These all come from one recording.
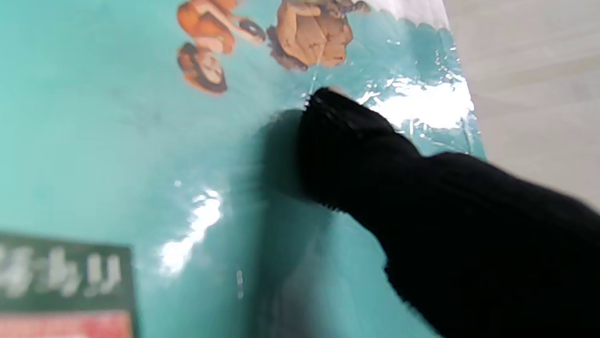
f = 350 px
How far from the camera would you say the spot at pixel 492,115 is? Around 44.2 centimetres
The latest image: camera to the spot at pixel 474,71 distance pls Around 46.7 centimetres
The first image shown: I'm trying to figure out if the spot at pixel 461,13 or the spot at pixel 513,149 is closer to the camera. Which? The spot at pixel 513,149
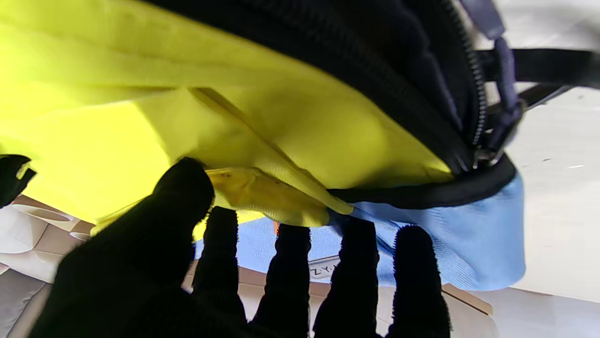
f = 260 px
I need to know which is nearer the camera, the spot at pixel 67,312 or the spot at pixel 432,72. The spot at pixel 67,312
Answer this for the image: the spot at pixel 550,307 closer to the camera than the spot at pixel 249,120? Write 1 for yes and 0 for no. 0
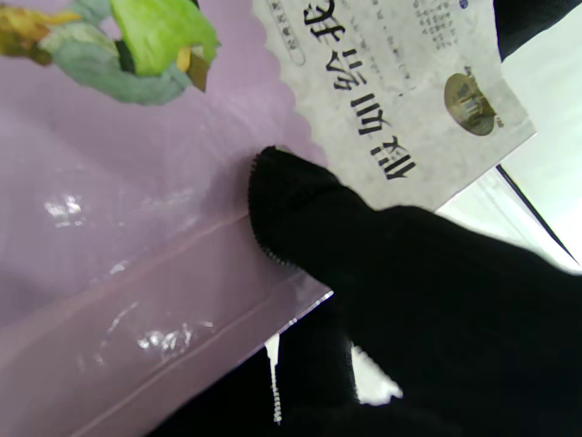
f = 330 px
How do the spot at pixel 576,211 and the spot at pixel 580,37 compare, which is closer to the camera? The spot at pixel 580,37
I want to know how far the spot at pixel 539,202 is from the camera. Around 115.3 centimetres
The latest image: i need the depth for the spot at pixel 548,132 Around 108.4 centimetres
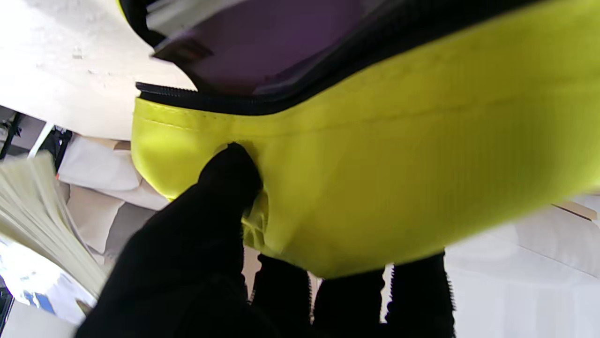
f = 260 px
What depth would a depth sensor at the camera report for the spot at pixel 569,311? Around 39.5 centimetres
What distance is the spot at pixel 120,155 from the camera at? Around 89.5 centimetres
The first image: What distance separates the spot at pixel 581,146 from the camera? Around 39.7 centimetres
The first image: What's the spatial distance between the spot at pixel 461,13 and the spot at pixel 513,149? Around 22.0 centimetres
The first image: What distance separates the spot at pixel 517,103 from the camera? Around 43.3 centimetres
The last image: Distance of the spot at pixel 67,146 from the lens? Around 92.8 centimetres
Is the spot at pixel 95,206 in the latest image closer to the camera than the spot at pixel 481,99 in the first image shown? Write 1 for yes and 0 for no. 0
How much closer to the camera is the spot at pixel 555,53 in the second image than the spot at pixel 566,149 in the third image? 99.7 centimetres
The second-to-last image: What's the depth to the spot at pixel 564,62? Around 101.0 centimetres
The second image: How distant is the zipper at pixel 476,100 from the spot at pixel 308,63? Around 5.5 centimetres
